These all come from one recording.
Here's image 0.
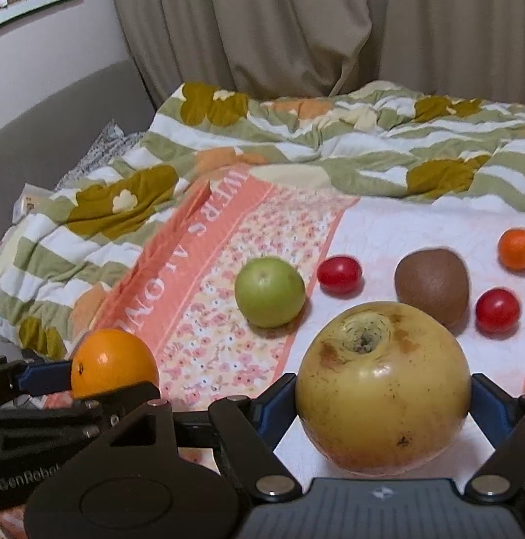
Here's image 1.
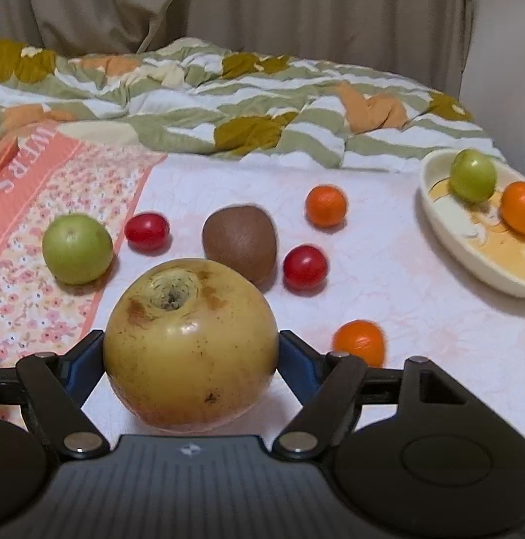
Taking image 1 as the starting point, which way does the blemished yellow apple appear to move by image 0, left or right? right
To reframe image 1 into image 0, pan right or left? left
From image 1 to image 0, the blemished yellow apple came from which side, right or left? left
